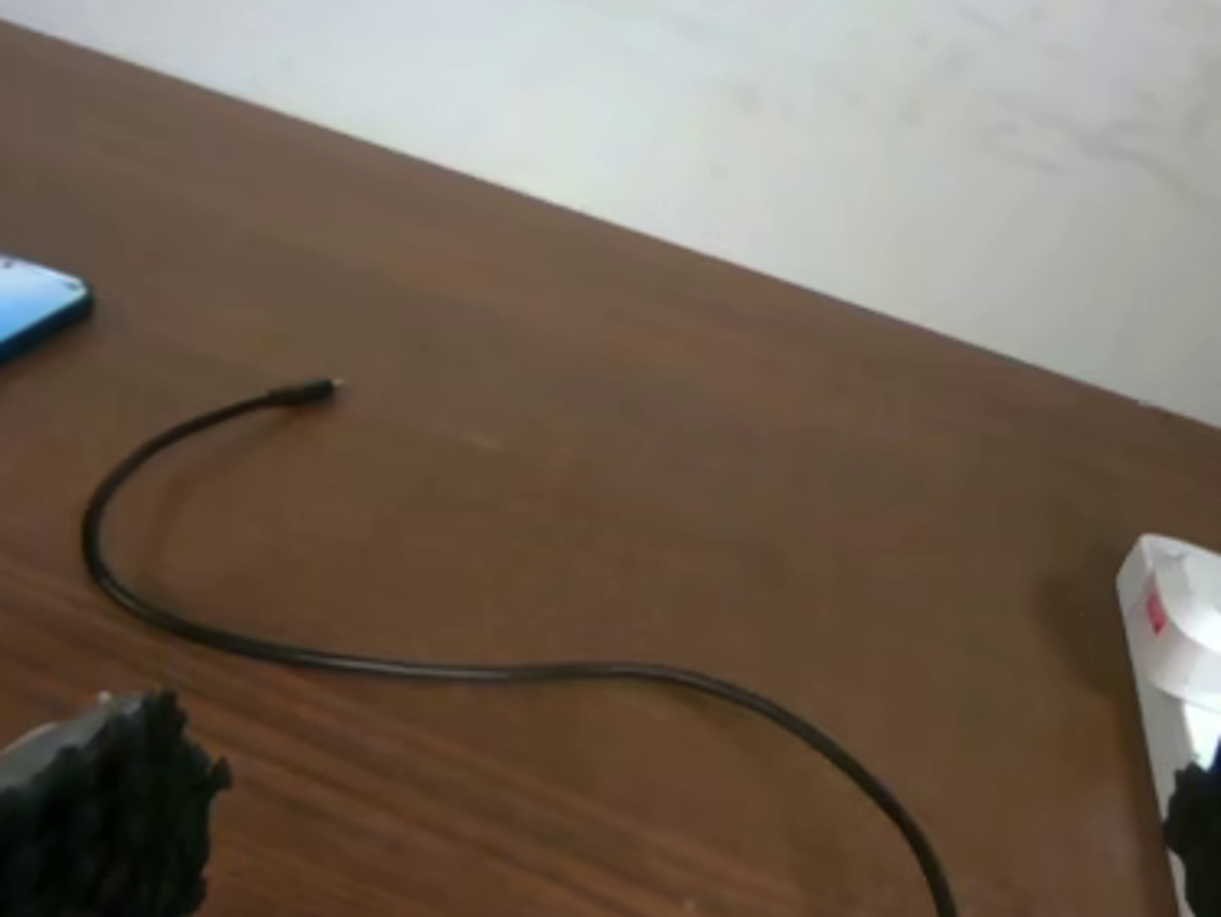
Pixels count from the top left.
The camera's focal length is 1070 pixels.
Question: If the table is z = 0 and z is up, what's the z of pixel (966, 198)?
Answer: 82 millimetres

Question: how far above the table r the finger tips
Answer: 172 millimetres

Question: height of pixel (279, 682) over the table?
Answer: 0 millimetres

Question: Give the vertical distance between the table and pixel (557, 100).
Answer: 62 millimetres

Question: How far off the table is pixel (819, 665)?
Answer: 0 millimetres

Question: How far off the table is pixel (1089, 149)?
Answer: 129 millimetres

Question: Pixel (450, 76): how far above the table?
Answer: 56 millimetres

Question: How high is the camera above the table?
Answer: 246 millimetres

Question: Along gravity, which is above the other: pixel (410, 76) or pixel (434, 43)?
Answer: pixel (434, 43)

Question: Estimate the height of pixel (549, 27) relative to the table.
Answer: 101 millimetres

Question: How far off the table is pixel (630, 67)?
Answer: 93 millimetres

